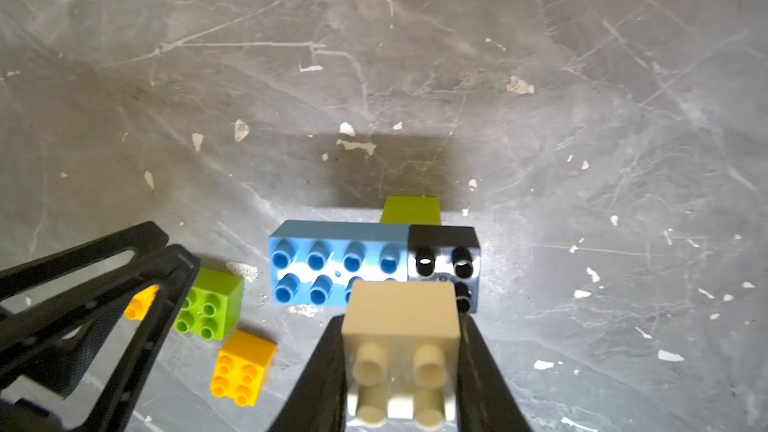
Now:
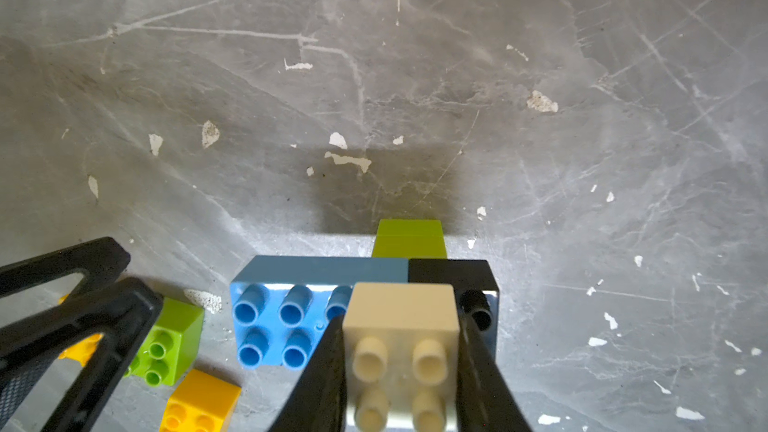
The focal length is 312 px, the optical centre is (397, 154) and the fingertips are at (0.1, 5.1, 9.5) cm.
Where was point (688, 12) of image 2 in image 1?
out of view
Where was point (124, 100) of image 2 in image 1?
[170, 106]
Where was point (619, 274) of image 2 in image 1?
[598, 233]
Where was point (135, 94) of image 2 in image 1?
[179, 100]
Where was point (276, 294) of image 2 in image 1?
[303, 247]
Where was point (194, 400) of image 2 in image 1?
[240, 353]
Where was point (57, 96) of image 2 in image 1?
[117, 106]
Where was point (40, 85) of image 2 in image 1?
[103, 98]
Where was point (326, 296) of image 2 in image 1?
[342, 249]
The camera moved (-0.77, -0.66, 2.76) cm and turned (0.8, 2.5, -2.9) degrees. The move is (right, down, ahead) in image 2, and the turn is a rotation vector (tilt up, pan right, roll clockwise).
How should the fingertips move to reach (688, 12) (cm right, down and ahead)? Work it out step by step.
Match in image 1: out of view, so can't triangulate
Estimated depth ≈ 14.5 cm
Right of the camera ≈ 13.5 cm
Down from the camera ≈ -6.2 cm
Offset = (right, down, depth) - fingertips = (13.5, -6.2, 14.5) - (0.1, 5.1, 9.5) = (13.4, -11.3, 5.0) cm
Between the fingers? no
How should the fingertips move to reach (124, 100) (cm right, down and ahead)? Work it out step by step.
Match in image 1: (170, 106)
Lens distortion: small
With the camera's turn undone = (170, 106) rotated by (-0.8, -2.5, 2.9) degrees = (152, 97)
Parallax in x = 152 - 124 = 28 px
Pixels from centre = 152 - 397 = -245 px
Depth = (focal length · move right - pixels from centre · move ahead) / parallax = (312 · (-0.77) - (-245) · 2.76) / 28 = (-240.24 - (-676.2)) / 28 = 435.96 / 28 = 15.6 cm
Right of the camera ≈ -13.7 cm
Down from the camera ≈ -2.5 cm
Offset = (right, down, depth) - fingertips = (-13.7, -2.5, 15.6) - (0.1, 5.1, 9.5) = (-13.8, -7.6, 6.1) cm
Between the fingers? no
